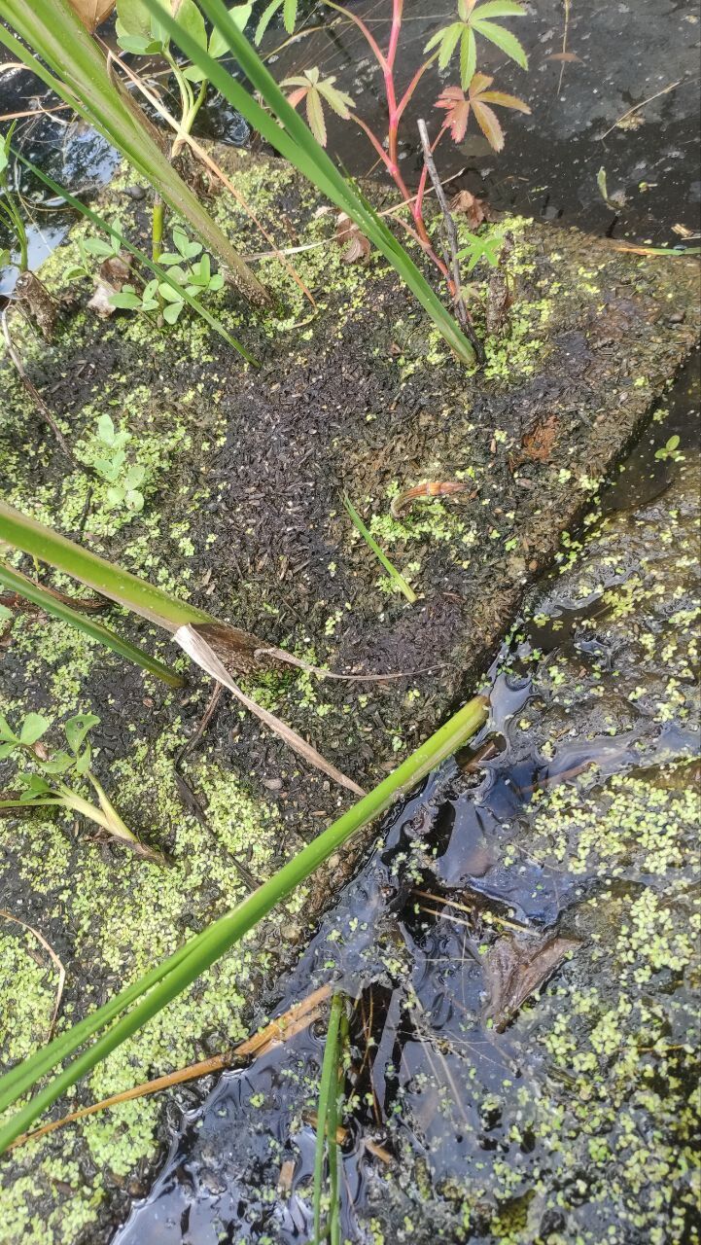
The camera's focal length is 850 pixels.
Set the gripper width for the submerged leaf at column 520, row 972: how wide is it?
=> 0.025m
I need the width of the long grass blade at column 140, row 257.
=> 0.006m
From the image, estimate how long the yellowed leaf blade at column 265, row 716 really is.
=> 0.100m
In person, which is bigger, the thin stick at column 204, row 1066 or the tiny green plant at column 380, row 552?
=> the thin stick
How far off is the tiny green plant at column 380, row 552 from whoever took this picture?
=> 0.393m
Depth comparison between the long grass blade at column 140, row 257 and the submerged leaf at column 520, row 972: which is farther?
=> the long grass blade
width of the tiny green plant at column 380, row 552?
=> 0.004m
